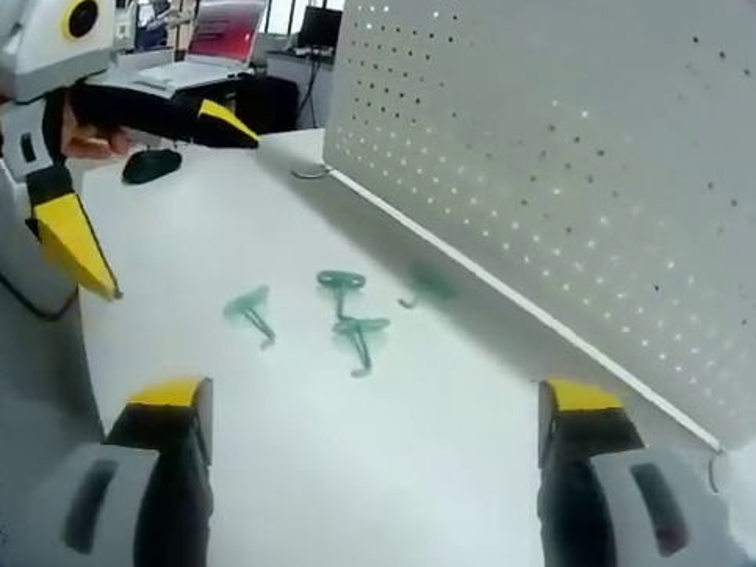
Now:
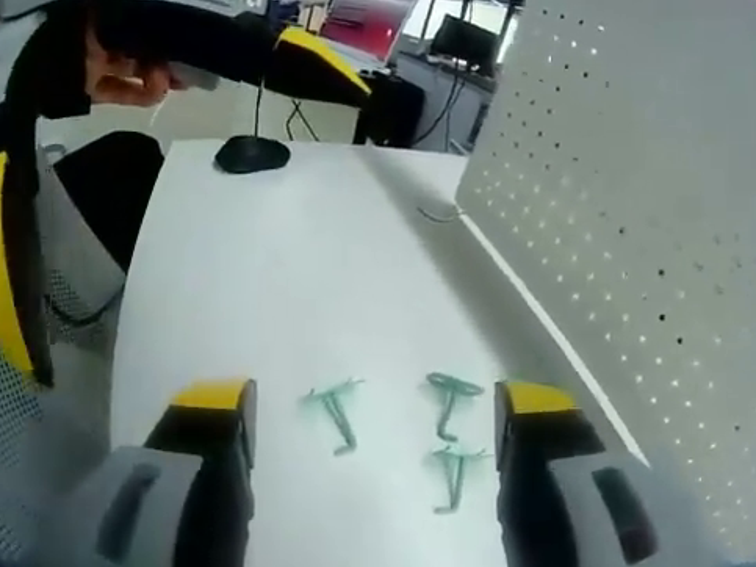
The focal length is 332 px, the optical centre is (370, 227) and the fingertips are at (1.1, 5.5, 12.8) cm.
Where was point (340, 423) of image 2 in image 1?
[261, 326]
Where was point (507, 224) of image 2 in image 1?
[377, 171]
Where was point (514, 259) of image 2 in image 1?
[386, 194]
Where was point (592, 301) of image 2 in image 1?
[459, 208]
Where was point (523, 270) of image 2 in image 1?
[396, 201]
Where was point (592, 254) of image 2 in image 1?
[457, 176]
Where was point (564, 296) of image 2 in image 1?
[437, 212]
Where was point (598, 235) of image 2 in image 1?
[462, 162]
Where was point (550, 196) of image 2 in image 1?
[409, 140]
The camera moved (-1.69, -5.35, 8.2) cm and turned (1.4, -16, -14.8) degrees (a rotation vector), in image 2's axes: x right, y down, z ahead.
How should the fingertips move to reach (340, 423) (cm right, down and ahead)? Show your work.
Match in image 1: (261, 326)
Lens distortion: too large to triangulate
Estimated depth ≈ 18.2 cm
Right of the camera ≈ -1.9 cm
Down from the camera ≈ 12.3 cm
Offset = (right, down, depth) - fingertips = (-1.9, 12.3, 18.2) - (1.1, 5.5, 12.8) = (-3.0, 6.8, 5.4) cm
Is that point where the fingertips would close? no
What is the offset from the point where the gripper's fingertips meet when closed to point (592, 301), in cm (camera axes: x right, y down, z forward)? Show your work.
Match in image 1: (459, 208)
Lens distortion: too large to triangulate
Estimated depth ≈ 24.6 cm
Right of the camera ≈ 20.0 cm
Down from the camera ≈ 6.7 cm
Offset = (right, down, depth) - fingertips = (20.0, 6.7, 24.6) - (1.1, 5.5, 12.8) = (18.9, 1.2, 11.8) cm
Is that point where the fingertips would close? no
